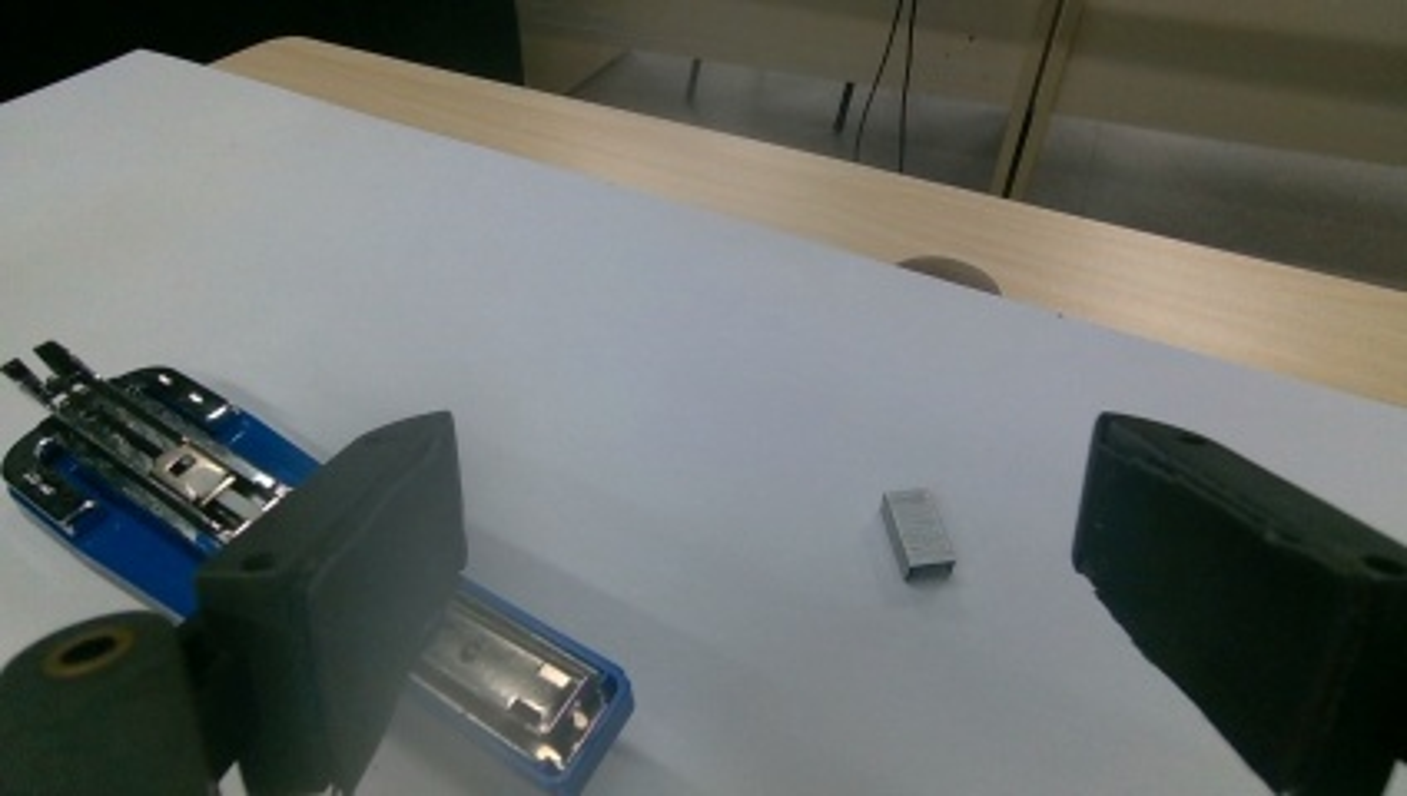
I'd like to know the width of the small staple block. Reply in plain English.
=> I'd estimate 0.6 inches.
How much does the small staple block measure along its longest side? Reply in plain English.
=> I make the small staple block about 0.9 inches.
